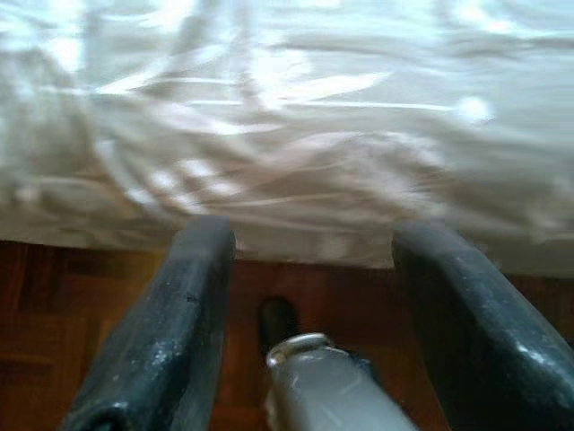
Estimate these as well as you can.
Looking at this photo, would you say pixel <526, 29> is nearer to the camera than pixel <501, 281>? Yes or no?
no
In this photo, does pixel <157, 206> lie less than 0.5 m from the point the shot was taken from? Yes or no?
yes
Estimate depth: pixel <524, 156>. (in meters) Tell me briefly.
The z-distance from the camera to pixel <524, 156> is 0.246 m.
